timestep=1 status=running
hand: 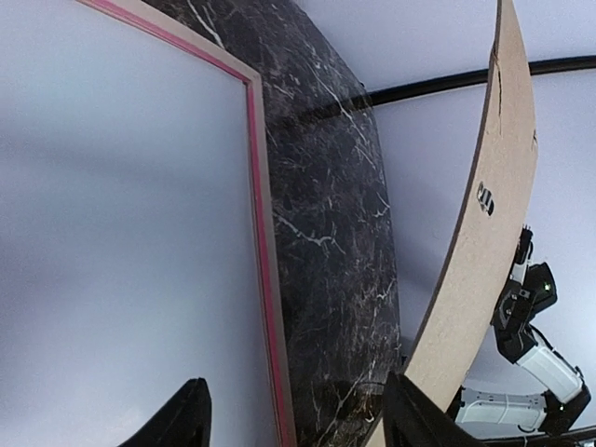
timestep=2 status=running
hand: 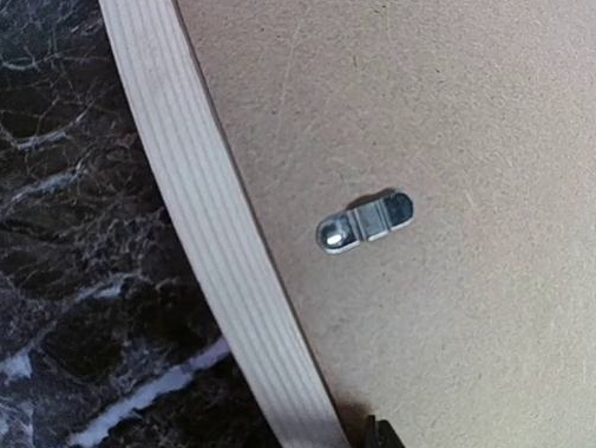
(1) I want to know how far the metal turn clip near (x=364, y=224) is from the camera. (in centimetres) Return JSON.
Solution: {"result_cm": 9.8}
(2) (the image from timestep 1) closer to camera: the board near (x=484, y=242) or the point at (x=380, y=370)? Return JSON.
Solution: {"result": "board near (x=484, y=242)"}
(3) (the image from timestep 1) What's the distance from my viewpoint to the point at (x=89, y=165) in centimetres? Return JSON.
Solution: {"result_cm": 14.0}
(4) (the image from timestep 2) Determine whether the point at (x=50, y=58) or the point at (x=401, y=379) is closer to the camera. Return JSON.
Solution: {"result": "point at (x=50, y=58)"}
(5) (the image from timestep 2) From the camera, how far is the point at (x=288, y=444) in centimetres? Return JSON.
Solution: {"result_cm": 8.8}
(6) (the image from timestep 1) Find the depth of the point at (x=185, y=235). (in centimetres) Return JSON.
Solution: {"result_cm": 19.5}
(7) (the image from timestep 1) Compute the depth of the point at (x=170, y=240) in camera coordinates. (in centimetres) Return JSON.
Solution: {"result_cm": 18.4}
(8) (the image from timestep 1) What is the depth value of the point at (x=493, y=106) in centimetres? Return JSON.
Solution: {"result_cm": 11.3}
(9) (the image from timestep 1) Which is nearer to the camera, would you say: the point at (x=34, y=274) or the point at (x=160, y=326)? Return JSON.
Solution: {"result": "point at (x=34, y=274)"}
